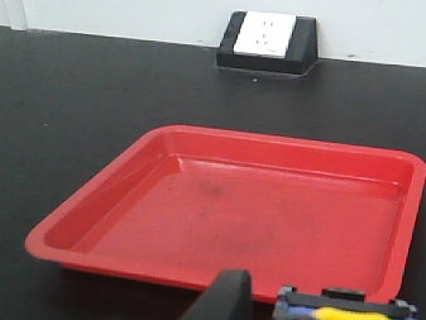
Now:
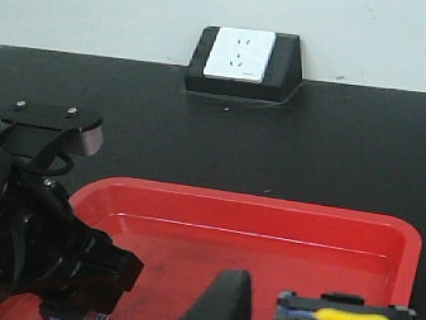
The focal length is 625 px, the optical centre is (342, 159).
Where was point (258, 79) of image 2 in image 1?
[281, 54]
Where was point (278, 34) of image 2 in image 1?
[298, 17]
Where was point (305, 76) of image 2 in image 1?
[320, 54]
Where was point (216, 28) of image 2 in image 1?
[243, 12]
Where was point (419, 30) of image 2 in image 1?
[419, 13]
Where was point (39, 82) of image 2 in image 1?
[89, 60]
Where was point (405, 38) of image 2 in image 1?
[407, 20]
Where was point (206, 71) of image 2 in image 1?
[236, 49]
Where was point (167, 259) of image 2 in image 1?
[220, 186]
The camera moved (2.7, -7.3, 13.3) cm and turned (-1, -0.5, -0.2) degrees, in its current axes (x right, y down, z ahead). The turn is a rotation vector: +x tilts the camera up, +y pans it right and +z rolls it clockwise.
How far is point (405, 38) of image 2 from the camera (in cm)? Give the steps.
In image 1: (407, 20)
Lens distortion: small
With the camera's turn undone = (407, 20) rotated by (1, 0.5, 0.2) degrees = (413, 9)
Parallax in y = 9 − 38 = -29 px
Pixels from centre = 9 − 159 = -150 px
Depth = (focal length × move down − pixels from centre × move ahead) / parallax = (625 × (-7.3) − (-150) × 13.3) / (-29) = (-4562.5 − (-1995)) / (-29) = -2567.5 / (-29) = 88.5 cm
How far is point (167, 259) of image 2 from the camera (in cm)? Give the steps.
In image 1: (220, 186)
Lens distortion: small
With the camera's turn undone = (220, 186) rotated by (1, 0.5, 0.2) degrees = (226, 175)
Parallax in y = 175 − 259 = -84 px
Pixels from centre = 175 − 159 = 16 px
Depth = (focal length × move down − pixels from centre × move ahead) / parallax = (625 × (-7.3) − 16 × 13.3) / (-84) = (-4562.5 − 212.8) / (-84) = -4775.3 / (-84) = 56.8 cm
